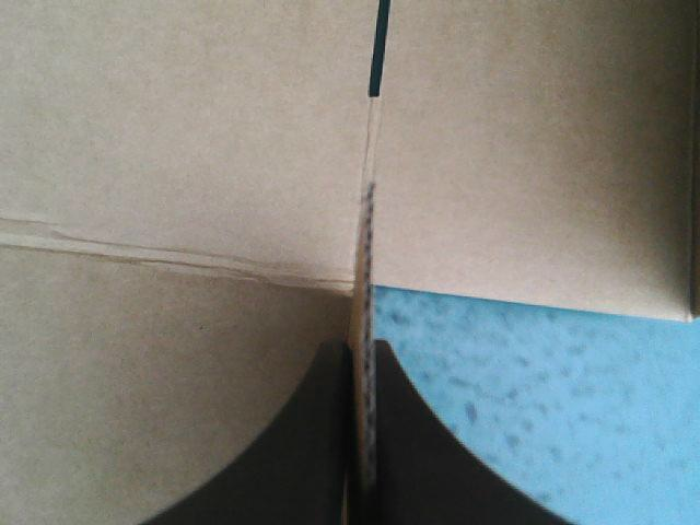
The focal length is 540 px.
**Question:** What's the distance to the spot at pixel (539, 131) from the camera position?
A: 362 mm B: 694 mm C: 99 mm D: 189 mm
**Answer:** D: 189 mm

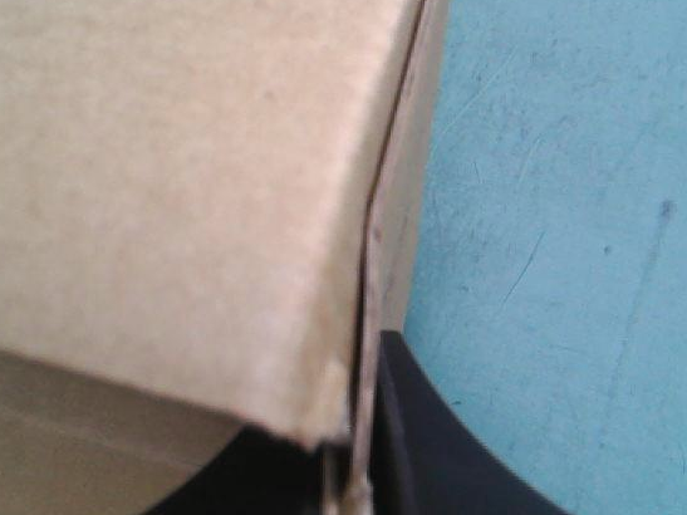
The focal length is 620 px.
**Question:** What's the distance to the spot at pixel (545, 455) from the camera position?
A: 74 mm B: 290 mm C: 573 mm D: 147 mm
**Answer:** B: 290 mm

